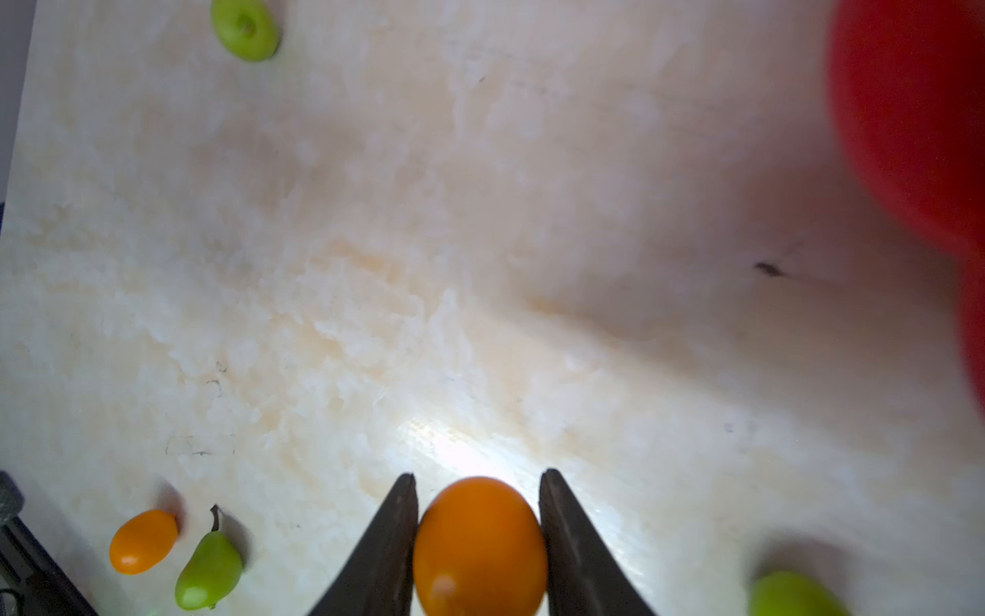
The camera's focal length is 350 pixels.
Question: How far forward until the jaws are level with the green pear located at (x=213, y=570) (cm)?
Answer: 5.4 cm

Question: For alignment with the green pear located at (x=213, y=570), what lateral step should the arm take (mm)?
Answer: 156 mm left

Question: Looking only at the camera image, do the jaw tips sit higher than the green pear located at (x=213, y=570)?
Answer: yes

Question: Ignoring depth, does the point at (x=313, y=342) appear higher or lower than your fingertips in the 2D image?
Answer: higher

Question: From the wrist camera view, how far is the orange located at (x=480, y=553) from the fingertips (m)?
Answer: 0.021 m

